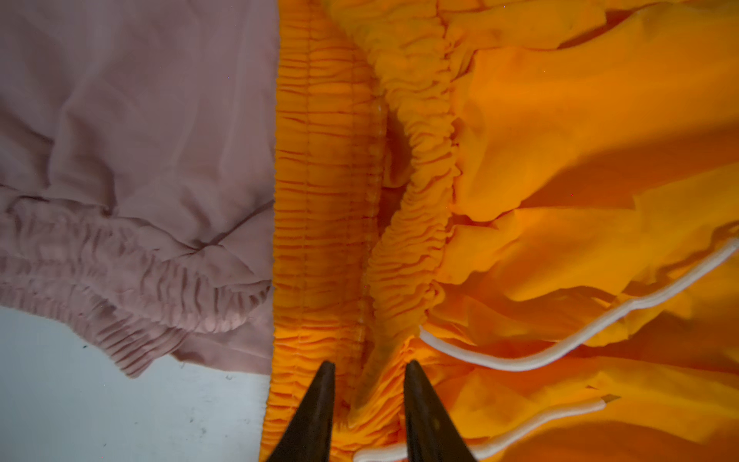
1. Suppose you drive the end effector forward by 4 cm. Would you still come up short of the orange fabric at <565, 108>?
Yes
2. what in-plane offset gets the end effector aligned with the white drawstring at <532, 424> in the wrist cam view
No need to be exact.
It needs 9 cm to the right and 6 cm down.
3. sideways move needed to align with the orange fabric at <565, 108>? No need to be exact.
Should be 10 cm to the right.
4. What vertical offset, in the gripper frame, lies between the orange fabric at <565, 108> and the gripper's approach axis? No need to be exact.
About 8 cm up.
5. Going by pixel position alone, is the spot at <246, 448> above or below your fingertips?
The spot at <246, 448> appears below the fingertips in the photo.
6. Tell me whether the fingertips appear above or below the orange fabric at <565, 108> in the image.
The fingertips appear below the orange fabric at <565, 108> in the image.
